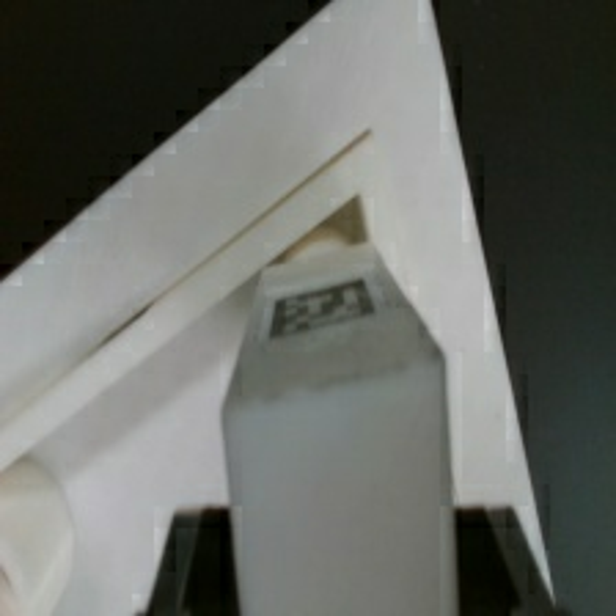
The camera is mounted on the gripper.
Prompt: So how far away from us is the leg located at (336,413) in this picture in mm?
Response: 58 millimeters

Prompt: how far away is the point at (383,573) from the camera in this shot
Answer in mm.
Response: 61 millimeters

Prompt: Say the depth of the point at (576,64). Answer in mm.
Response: 136 millimeters

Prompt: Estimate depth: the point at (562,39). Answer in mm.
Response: 135 millimeters

